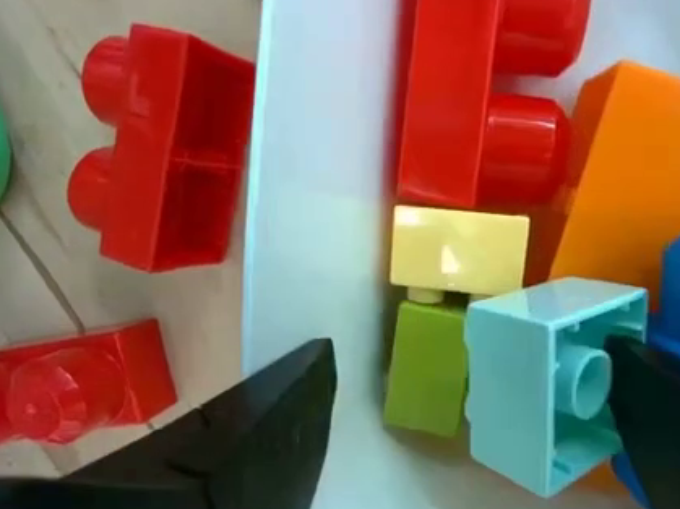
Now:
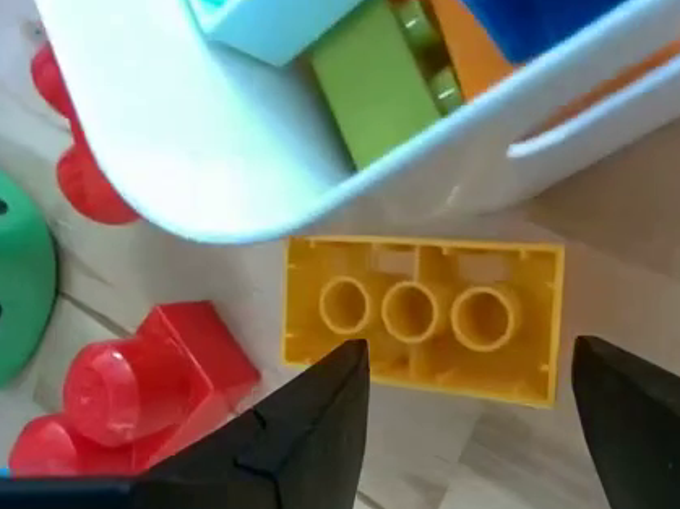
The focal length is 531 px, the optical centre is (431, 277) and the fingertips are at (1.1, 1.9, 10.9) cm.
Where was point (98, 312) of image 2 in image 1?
[37, 256]
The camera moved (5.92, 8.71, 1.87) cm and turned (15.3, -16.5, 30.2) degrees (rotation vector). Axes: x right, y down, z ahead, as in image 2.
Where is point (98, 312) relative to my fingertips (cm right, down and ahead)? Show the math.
Match in image 1: (37, 256)
Lens distortion: small
With the camera's turn undone = (37, 256) rotated by (-15.3, 16.5, -30.2) degrees = (287, 538)
Shift in y = 538 - 312 = 226 px
Pixels from centre = 538 - 277 = 261 px
Depth = (focal length * move down - pixels from centre * move ahead) / shift = (531 * 8.71 - 261 * 1.87) / 226 = (4625.01 - 488.07) / 226 = 4136.94 / 226 = 18.3 cm
Right of the camera = (x - centre x) * depth / focal length = (98 - 431) * 18.3 / 531 = -11.5 cm
Down from the camera = (y - centre y) * depth / focal length = (312 - 277) * 18.3 / 531 = 1.2 cm
From the fingertips = (right, down, depth) - fingertips = (-11.5, 1.2, 18.3) - (1.1, 1.9, 10.9) = (-12.6, -0.7, 7.4) cm
Is that point where the fingertips would close? no
